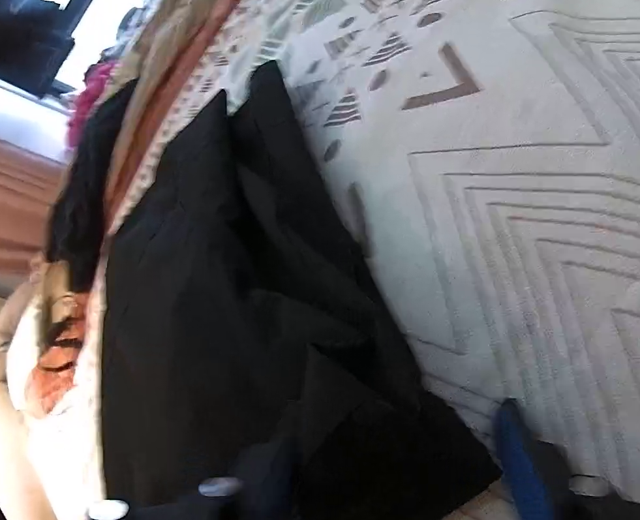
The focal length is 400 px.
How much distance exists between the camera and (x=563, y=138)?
0.114 metres

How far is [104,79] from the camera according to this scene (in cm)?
142.1

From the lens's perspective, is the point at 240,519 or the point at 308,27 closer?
the point at 240,519

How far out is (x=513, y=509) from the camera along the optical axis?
9.1 cm

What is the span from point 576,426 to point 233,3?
845mm

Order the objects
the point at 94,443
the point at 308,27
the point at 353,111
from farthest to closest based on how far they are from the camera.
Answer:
the point at 94,443 > the point at 308,27 > the point at 353,111

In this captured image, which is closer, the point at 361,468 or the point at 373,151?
the point at 361,468

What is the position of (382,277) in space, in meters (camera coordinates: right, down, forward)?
(0.025, 0.007, 0.160)

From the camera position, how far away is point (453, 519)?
104 mm

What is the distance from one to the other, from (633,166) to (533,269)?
0.156ft

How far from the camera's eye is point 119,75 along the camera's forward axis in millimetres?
1347

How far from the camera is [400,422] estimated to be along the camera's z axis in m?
0.101

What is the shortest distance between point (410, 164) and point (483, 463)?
122mm

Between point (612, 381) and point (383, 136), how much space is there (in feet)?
0.485

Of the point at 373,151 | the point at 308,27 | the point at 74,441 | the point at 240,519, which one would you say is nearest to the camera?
the point at 240,519

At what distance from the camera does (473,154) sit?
14.2 cm

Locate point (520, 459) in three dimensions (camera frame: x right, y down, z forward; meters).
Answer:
(0.045, 0.046, 0.077)

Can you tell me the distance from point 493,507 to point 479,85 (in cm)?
16.1

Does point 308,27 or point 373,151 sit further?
point 308,27

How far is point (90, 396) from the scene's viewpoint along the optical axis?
69.0cm

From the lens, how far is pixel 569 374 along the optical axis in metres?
0.093

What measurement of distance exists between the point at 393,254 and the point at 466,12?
13.8 cm

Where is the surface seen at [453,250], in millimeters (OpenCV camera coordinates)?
(47, -4, 137)
